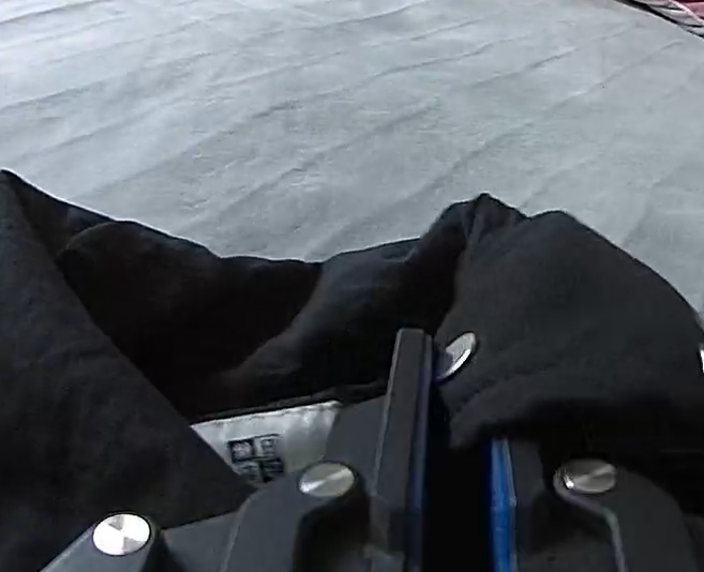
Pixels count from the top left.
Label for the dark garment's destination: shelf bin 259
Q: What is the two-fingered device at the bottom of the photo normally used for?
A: It is a gripper, normally used for grasping and moving objects.
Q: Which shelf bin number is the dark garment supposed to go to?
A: The dark garment is supposed to go to shelf bin 259.
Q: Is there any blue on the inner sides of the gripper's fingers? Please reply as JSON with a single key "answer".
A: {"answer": "yes"}
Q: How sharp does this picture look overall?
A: It looks somewhat soft and grainy, with little fine detail in the dark areas.
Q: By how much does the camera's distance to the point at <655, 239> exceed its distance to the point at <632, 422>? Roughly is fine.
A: The point at <655, 239> is 0.29 m farther back.
